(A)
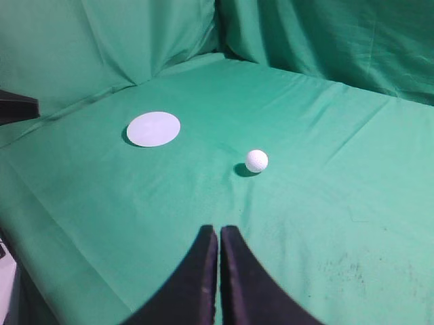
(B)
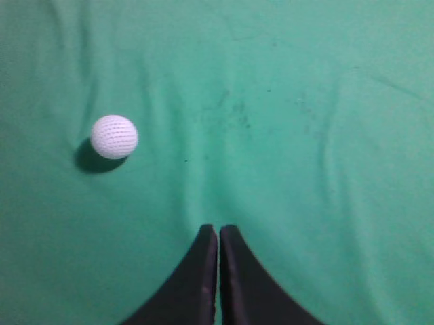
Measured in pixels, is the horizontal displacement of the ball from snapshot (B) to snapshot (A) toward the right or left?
Right.
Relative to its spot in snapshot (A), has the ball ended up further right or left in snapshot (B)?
Left.
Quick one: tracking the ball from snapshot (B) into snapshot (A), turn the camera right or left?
Right.
